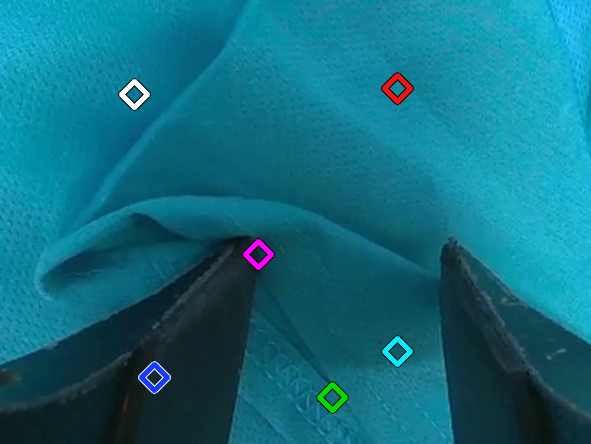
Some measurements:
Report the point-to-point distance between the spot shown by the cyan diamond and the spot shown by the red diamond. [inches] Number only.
2.3

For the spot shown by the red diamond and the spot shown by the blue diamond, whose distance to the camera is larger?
spot shown by the red diamond

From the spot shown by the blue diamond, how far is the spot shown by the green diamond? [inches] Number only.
3.0

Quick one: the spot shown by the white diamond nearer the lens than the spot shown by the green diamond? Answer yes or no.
yes

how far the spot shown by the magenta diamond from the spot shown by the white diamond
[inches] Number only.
1.6

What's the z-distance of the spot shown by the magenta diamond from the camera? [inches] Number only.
5.7

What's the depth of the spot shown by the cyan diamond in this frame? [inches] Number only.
6.1

